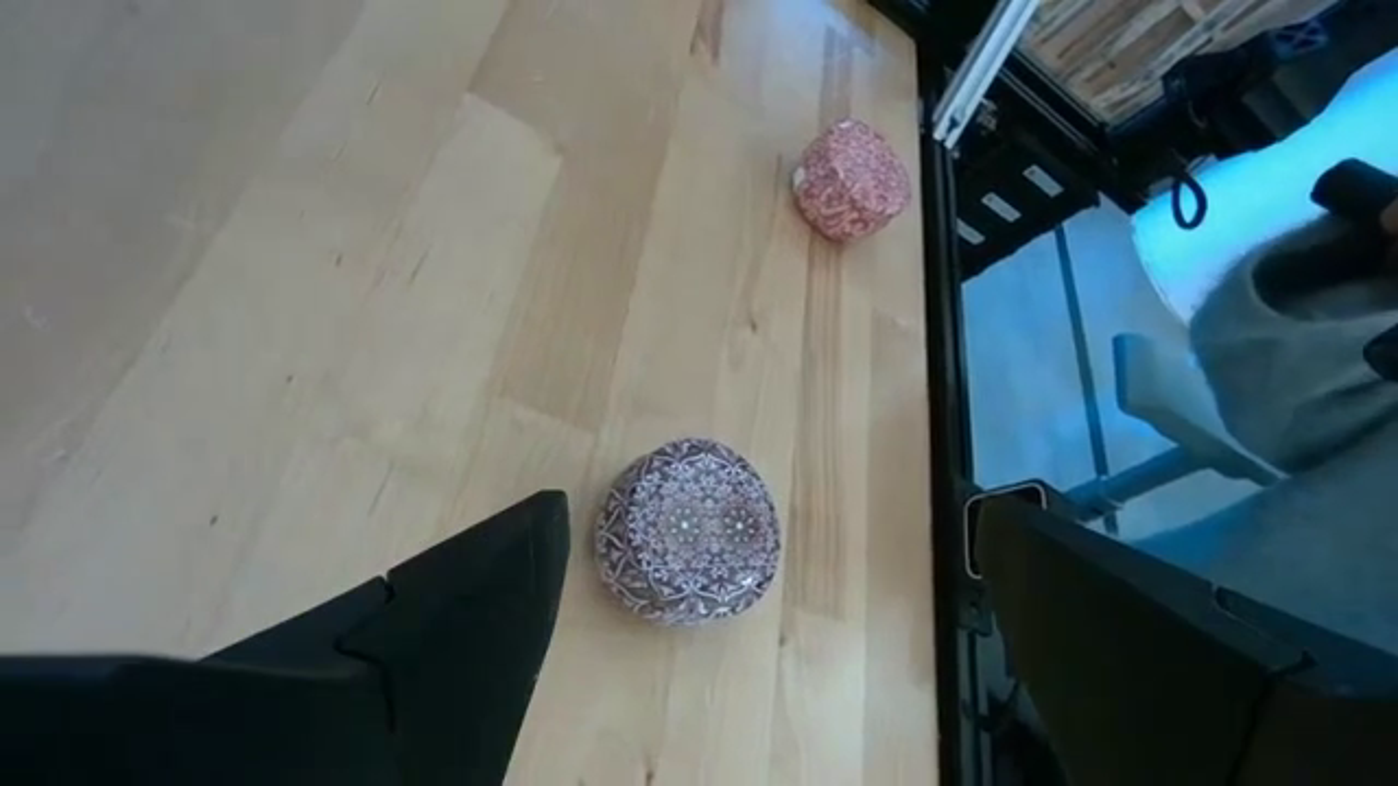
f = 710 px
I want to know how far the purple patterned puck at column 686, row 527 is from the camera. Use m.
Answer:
Somewhere near 0.238 m.
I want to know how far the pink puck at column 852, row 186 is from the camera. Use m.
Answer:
Somewhere near 0.377 m.
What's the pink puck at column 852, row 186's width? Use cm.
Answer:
Somewhere near 6.4 cm.
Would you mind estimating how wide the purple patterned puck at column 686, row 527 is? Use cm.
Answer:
Probably around 6.5 cm.
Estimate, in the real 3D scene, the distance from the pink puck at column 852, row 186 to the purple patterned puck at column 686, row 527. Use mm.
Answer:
~226 mm
